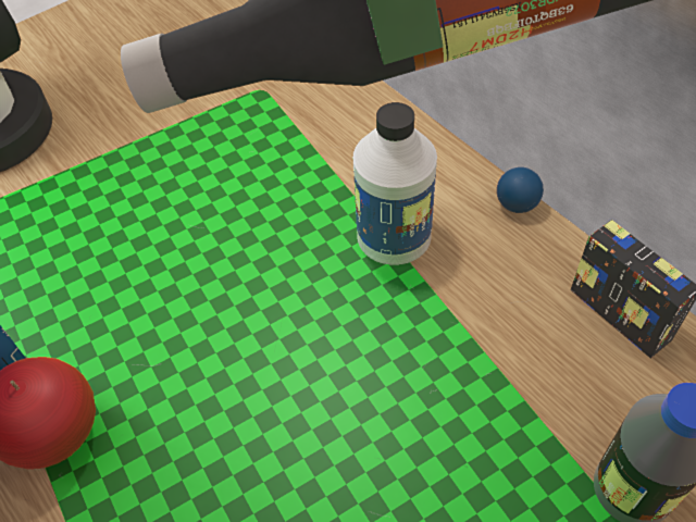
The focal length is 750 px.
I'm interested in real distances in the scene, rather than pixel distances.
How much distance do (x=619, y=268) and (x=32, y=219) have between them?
21.28 inches

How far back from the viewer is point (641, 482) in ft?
1.586

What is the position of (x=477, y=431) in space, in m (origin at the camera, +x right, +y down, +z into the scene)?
(0.101, 0.132, 0.584)

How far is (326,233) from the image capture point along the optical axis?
708 millimetres

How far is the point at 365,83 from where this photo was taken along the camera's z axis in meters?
0.315

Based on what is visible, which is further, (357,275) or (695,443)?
(357,275)

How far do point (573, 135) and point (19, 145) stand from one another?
0.636 m

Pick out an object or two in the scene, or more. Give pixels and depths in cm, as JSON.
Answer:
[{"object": "box", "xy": [633, 288], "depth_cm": 58.6}, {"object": "ball", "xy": [520, 189], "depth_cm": 68.1}, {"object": "bottle", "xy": [395, 187], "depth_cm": 60.0}]

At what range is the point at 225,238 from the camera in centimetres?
70.9

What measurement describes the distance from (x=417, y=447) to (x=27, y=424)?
0.283m

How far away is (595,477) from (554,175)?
53.7cm

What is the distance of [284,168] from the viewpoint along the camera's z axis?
76.0 cm

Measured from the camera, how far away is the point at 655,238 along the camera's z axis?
36.11 inches

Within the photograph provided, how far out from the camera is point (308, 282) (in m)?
0.675

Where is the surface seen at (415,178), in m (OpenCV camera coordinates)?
(0.054, -0.065, 0.600)

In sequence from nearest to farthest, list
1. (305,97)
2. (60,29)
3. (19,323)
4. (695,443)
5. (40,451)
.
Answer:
(695,443) < (40,451) < (19,323) < (305,97) < (60,29)

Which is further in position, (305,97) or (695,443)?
(305,97)

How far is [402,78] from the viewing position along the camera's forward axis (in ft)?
3.841
